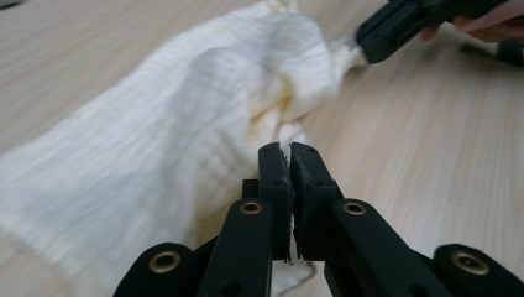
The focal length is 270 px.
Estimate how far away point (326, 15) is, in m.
0.27
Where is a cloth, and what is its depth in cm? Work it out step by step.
Location: (120, 183)
Edge pixels: (28, 251), (326, 44)
Size in the image = √((326 − 28)² + (251 − 44)²) = 363 px
Physical size ≈ 20.6 cm
Distance from the camera = focal length × physical size ÷ size in the image = 270 × 20.6 ÷ 363 = 15.3 cm
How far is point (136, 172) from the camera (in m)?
0.16
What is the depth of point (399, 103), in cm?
21.0
